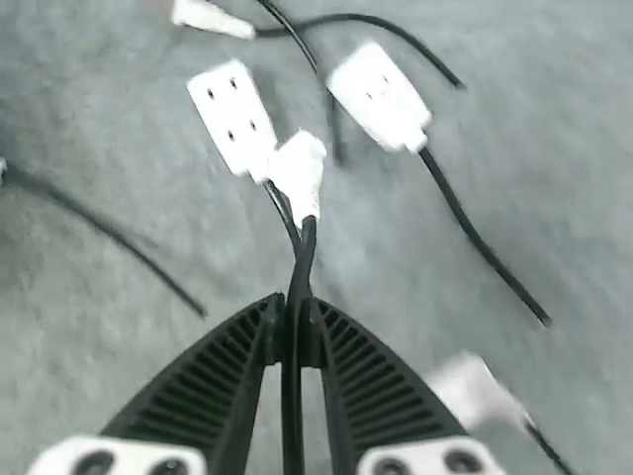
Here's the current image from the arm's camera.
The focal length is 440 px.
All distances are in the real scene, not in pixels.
Query: Please give distance of the spot at pixel (x=272, y=215) from the spot at pixel (x=439, y=294).
Result: about 10.8 cm
Query: quick q: the spot at pixel (x=439, y=294) under 15 cm from the cam?
Result: no
Query: How far back from the lens is the spot at pixel (x=272, y=215)?
Result: about 24.6 cm
Query: Depth to the spot at pixel (x=603, y=432), please.
Result: about 28.6 cm
Query: Compare the spot at pixel (x=532, y=255) with the spot at pixel (x=239, y=338): which one is closer to the camera?
Result: the spot at pixel (x=239, y=338)
Query: Need depth of the spot at pixel (x=401, y=334) from the camera.
Result: about 26.1 cm
